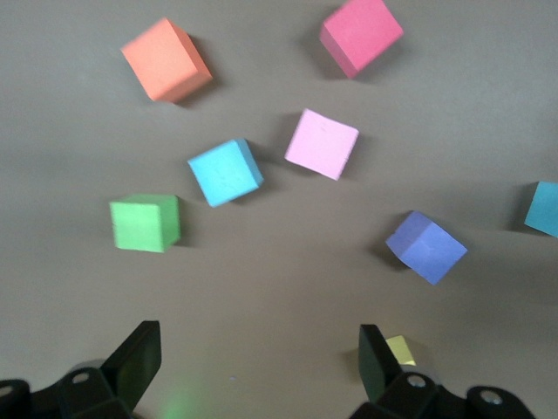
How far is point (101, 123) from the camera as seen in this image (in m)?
0.440

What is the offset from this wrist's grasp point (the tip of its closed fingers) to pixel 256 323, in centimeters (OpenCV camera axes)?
(-2.7, 10.1, 33.6)

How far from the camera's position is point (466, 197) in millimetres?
440

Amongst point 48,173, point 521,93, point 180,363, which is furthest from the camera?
point 180,363

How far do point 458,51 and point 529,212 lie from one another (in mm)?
227

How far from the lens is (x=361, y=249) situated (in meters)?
0.464

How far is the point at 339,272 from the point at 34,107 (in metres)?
0.464

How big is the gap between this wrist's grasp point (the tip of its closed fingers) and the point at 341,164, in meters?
0.256

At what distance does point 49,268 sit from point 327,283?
410 millimetres

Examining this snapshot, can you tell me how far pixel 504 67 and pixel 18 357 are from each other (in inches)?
31.87

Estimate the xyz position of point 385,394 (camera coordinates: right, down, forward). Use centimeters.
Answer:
(3.0, 5.3, 9.8)

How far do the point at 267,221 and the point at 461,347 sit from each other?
34.2 cm

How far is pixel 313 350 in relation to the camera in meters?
0.507

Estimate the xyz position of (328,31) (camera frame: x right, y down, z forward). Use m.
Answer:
(0.048, -0.188, 0.348)

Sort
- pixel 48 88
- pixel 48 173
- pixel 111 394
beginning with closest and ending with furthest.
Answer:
pixel 111 394, pixel 48 88, pixel 48 173

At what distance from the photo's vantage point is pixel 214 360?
52.0 cm

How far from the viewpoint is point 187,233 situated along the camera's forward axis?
0.471 meters

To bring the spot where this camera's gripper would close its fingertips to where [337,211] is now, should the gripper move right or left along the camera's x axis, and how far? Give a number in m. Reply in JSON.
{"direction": "right", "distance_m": 0.085}

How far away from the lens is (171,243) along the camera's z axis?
0.442 m

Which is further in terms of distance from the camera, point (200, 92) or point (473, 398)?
point (200, 92)

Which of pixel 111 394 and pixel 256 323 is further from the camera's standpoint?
pixel 256 323

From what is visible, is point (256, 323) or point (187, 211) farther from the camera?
point (256, 323)

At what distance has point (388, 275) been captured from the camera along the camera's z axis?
0.472 metres

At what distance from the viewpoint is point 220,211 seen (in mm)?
461

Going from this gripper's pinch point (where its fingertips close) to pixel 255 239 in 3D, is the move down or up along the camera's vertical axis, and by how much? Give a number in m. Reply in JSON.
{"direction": "up", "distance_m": 0.026}

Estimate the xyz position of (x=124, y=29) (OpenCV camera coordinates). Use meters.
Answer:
(-0.193, -0.225, 0.411)

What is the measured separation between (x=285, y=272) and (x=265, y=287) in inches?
1.47
